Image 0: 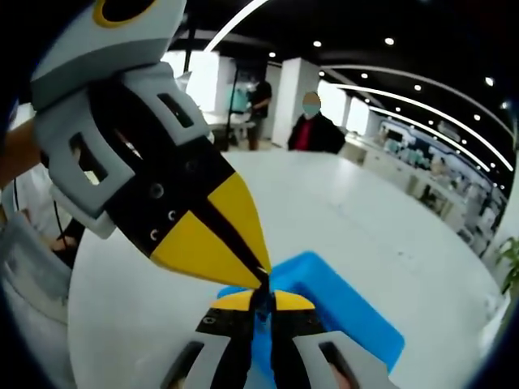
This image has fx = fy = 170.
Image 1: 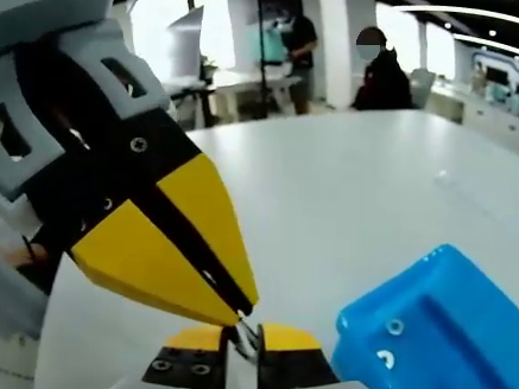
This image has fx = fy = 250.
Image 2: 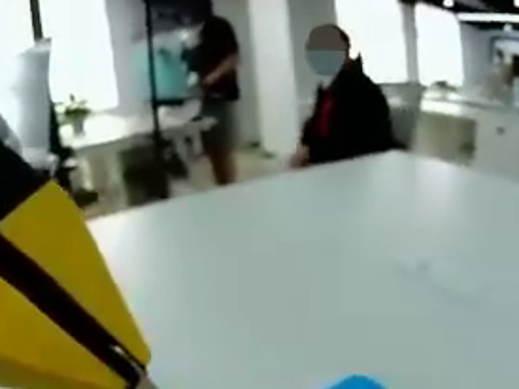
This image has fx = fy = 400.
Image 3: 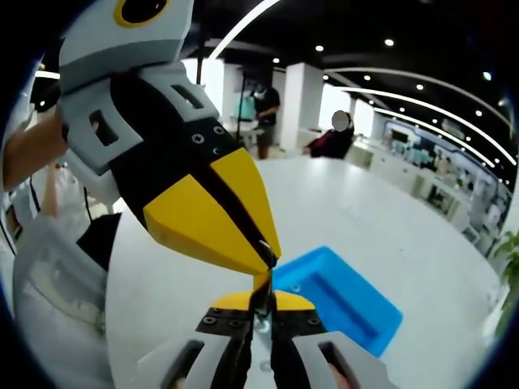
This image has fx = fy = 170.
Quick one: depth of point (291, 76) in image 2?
roughly 3466mm
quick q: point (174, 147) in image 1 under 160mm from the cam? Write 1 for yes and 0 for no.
1
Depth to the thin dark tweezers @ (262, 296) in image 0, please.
roughly 95mm
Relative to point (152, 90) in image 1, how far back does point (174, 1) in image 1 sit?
roughly 2367mm
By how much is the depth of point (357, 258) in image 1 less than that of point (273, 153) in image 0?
531mm
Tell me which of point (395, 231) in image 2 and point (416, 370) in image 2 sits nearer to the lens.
point (416, 370) in image 2
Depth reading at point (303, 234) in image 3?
roughly 364mm
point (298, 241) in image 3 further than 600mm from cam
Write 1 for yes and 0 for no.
0
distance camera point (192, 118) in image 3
roughly 68mm
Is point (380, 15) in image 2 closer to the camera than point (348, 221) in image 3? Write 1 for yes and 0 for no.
0
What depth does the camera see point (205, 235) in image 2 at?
roughly 601mm
